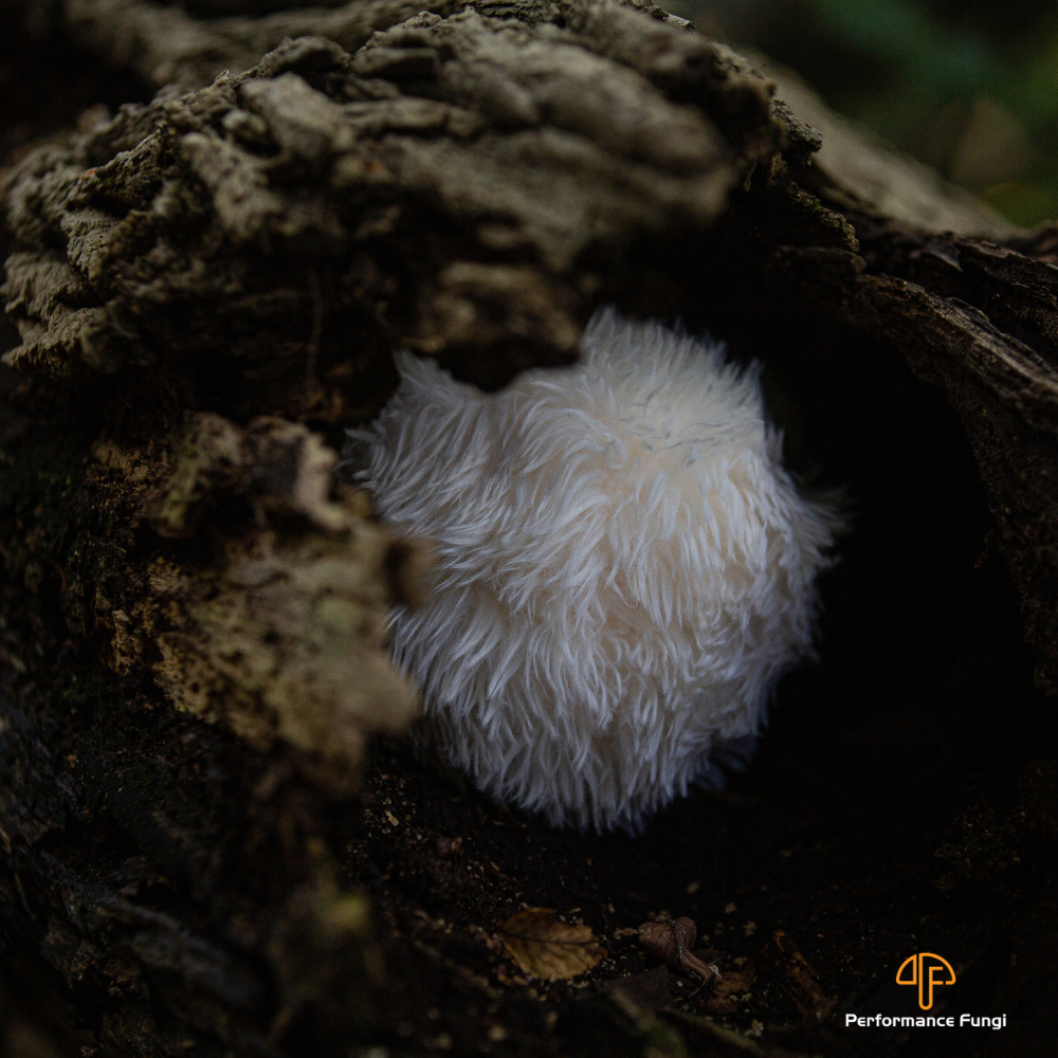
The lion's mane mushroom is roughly 15 cm across.
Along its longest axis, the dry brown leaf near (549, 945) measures 3 cm.
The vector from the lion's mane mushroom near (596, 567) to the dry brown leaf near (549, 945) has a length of 10 cm.
